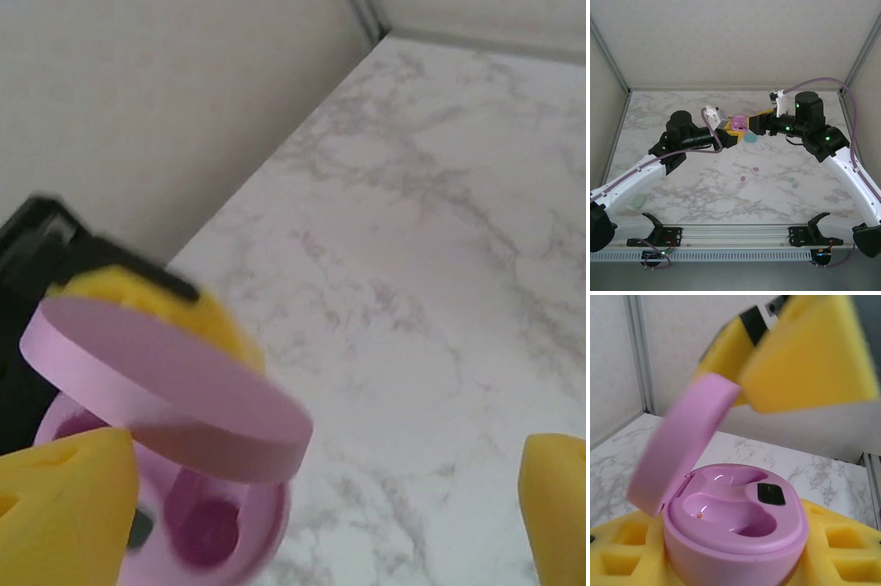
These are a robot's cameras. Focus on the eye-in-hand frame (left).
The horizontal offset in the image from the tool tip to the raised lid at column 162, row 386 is 0.03 meters left.
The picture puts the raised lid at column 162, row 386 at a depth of 0.10 meters.
